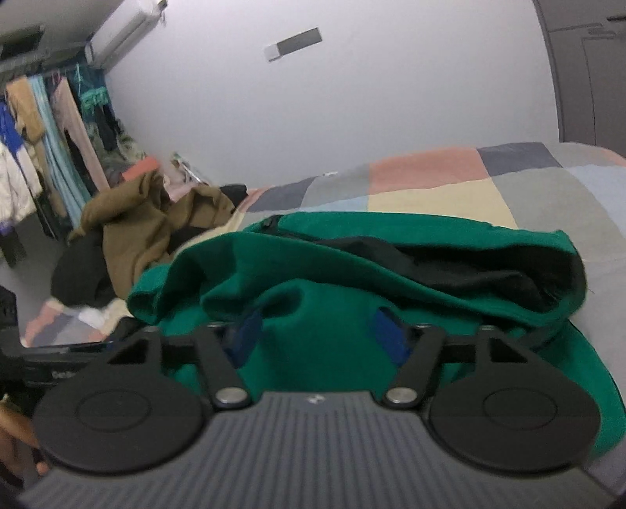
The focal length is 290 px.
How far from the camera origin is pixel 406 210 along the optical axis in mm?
478

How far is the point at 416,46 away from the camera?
3.940 ft

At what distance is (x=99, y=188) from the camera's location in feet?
4.430

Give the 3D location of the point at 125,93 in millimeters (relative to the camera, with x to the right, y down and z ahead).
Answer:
(-1551, -1198, 1716)

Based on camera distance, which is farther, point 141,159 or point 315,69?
point 141,159

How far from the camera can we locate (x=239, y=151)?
1.816m

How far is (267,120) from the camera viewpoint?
1.654m

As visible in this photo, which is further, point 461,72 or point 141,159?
point 141,159

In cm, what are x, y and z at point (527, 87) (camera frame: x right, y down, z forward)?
(115.4, -85.4, 110.4)

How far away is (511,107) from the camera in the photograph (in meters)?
1.204

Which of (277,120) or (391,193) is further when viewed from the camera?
(277,120)

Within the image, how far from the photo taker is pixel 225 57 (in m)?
1.463

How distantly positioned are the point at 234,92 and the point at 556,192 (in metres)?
1.760

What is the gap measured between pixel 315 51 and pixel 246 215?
1190 mm

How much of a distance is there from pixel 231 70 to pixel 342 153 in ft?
2.875

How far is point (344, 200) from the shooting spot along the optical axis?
59.6 centimetres

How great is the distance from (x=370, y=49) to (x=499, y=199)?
130.4cm

